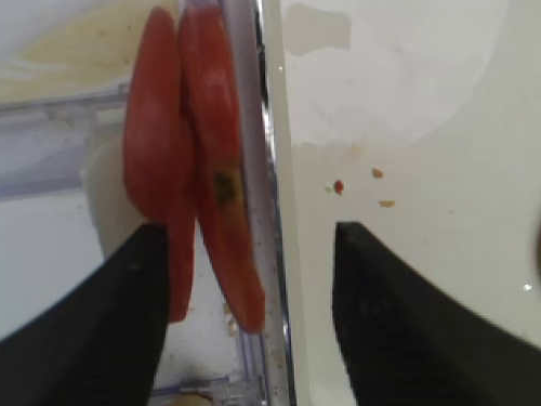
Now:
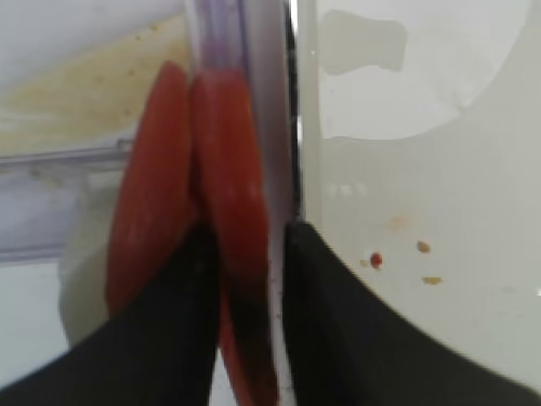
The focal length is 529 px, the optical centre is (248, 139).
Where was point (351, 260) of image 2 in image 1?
[317, 188]
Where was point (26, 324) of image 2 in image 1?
[43, 252]
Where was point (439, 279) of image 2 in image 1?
[393, 203]
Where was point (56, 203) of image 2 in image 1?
[69, 141]
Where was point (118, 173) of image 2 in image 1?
[120, 112]
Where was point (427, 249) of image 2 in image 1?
[381, 175]
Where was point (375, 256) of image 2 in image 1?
[338, 182]
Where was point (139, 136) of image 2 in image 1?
[137, 61]
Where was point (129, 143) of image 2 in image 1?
[128, 87]
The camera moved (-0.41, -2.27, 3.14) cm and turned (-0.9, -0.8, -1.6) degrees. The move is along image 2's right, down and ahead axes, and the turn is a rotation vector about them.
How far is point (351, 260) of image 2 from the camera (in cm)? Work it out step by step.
In image 1: (317, 188)
Lens distortion: small
With the camera's turn undone = (317, 188) rotated by (0.9, 0.8, 1.6) degrees = (323, 182)
Shift in y = 182 - 260 = -78 px
Pixels from centre = 182 - 139 = 43 px
Depth = (focal length · move down - pixels from centre · move ahead) / shift = (529 · (-2.27) - 43 · 3.14) / (-78) = (-1200.83 - 135.02) / (-78) = -1335.85 / (-78) = 17.1 cm
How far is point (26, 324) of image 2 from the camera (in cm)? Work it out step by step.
In image 1: (43, 252)
Lens distortion: small
With the camera's turn undone = (43, 252) rotated by (0.9, 0.8, 1.6) degrees = (49, 237)
Shift in y = 237 - 324 = -87 px
Pixels from centre = 237 - 139 = 98 px
Depth = (focal length · move down - pixels from centre · move ahead) / shift = (529 · (-2.27) - 98 · 3.14) / (-87) = (-1200.83 - 307.72) / (-87) = -1508.55 / (-87) = 17.3 cm
